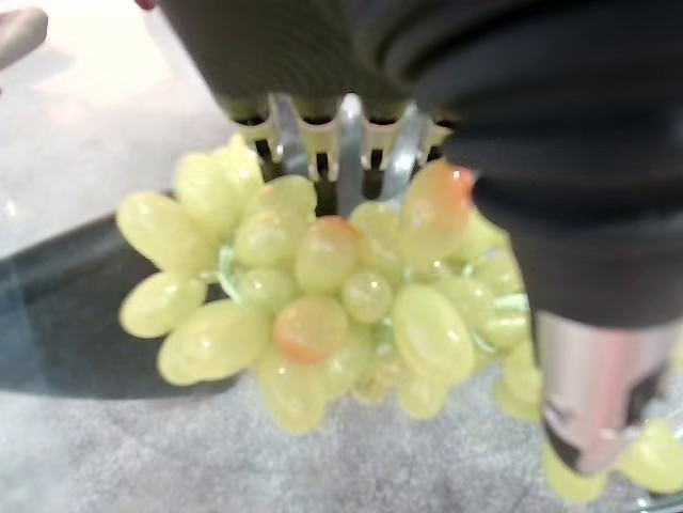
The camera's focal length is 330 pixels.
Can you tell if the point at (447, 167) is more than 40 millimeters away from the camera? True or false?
True.
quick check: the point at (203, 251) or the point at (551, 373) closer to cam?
The point at (551, 373).
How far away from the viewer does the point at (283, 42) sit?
60 millimeters.
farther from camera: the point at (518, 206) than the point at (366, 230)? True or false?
False.
